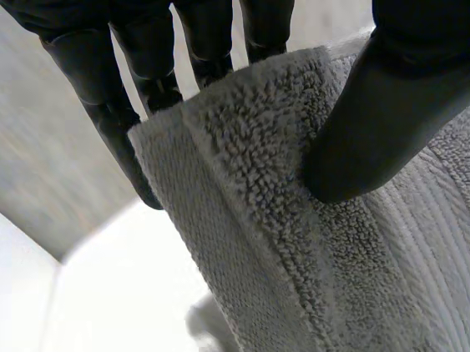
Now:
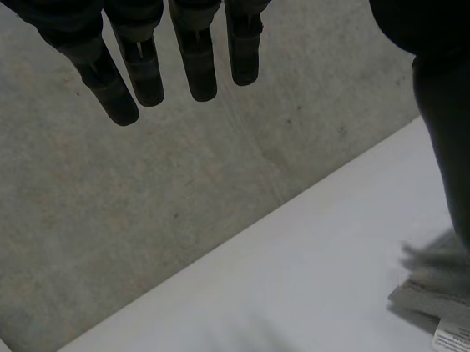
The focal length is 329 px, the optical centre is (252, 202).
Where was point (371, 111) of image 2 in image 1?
out of view
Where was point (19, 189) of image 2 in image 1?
[11, 94]
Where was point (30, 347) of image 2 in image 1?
[54, 241]
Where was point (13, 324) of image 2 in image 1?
[35, 222]
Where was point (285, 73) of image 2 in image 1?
out of view
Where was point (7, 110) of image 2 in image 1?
out of view
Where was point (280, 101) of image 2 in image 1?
out of view
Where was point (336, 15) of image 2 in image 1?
out of view
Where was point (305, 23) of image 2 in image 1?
out of view
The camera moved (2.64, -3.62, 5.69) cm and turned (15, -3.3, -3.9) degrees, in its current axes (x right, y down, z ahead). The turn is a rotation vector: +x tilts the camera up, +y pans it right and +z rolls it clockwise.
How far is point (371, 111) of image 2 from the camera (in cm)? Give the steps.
Match in image 1: out of view, so can't triangulate
Estimated depth ≈ 78.0 cm
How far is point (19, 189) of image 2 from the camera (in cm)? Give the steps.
Match in image 1: (11, 94)
Lens distortion: small
Without the rotation = (11, 94) rotated by (-15, 3.3, 3.9) degrees = (55, 172)
Parallax in x = 55 - 19 = 36 px
Pixels from centre = 55 - 252 = -197 px
Depth = (focal length × move right - pixels from centre × move ahead) / parallax = (329 × 2.64 - (-197) × 5.69) / 36 = (868.56 - (-1120.93)) / 36 = 1989.49 / 36 = 55.3 cm
